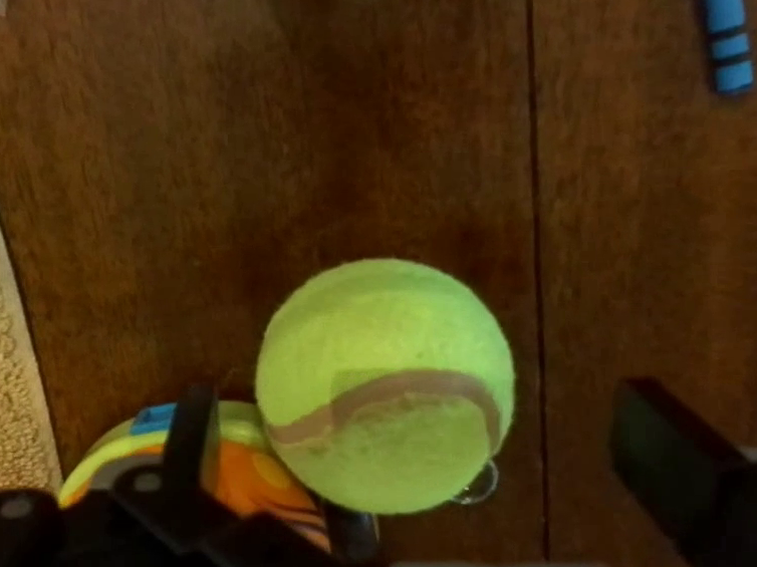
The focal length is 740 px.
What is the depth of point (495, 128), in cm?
19.5
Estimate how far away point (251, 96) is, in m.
0.195
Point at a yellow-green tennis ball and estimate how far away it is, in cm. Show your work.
Position in the image: (385, 359)
Edges: (256, 386), (512, 386)
Apparent size = 512 − 256 = 256 px
Actual size ≈ 5.7 cm
Distance = focal length × actual size ÷ apparent size = 740 × 5.7 ÷ 256 = 16.5 cm
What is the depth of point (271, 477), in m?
0.185
